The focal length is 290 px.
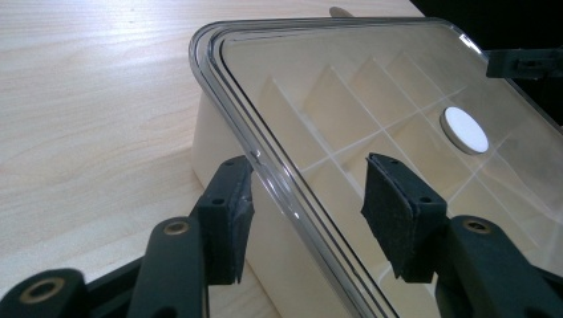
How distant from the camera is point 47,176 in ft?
0.48

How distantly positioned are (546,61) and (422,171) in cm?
14.5

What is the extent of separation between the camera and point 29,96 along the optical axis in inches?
6.45

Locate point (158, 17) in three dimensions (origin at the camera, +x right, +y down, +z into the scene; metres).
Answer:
(-0.103, -0.119, 0.240)

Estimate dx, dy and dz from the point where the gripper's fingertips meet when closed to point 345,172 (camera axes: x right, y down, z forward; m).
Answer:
(0.027, 0.000, 0.049)

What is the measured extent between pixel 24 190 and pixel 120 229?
0.05m

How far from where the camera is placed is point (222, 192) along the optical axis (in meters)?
0.08

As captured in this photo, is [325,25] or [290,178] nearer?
[290,178]

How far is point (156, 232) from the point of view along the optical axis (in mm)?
67

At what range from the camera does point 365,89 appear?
257 millimetres

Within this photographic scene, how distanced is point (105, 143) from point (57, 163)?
0.082 feet

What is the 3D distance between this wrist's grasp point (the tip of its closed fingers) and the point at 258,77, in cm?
8.4

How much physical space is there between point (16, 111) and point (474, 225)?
214mm

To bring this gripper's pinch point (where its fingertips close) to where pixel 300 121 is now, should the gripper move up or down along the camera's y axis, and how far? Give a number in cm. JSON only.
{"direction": "up", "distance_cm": 3.0}

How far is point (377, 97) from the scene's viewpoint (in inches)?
9.88

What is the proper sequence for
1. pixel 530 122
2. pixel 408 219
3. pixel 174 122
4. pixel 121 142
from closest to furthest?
pixel 408 219
pixel 121 142
pixel 174 122
pixel 530 122

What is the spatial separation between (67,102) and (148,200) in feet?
0.26

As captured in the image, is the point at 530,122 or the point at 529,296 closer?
the point at 529,296

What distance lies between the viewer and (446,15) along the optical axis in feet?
1.79

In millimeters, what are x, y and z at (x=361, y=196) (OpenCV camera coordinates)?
(44, 21, 159)

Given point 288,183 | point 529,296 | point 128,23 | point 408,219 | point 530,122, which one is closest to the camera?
point 529,296

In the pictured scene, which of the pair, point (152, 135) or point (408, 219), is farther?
point (152, 135)

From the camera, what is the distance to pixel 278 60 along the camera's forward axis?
0.561ft

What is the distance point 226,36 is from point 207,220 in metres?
0.10

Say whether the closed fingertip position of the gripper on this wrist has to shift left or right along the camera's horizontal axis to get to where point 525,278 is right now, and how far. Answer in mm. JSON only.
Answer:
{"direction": "right", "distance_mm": 34}

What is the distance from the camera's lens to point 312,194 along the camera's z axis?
10.1 centimetres

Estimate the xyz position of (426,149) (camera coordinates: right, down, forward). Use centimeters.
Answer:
(11.5, -0.8, 22.7)
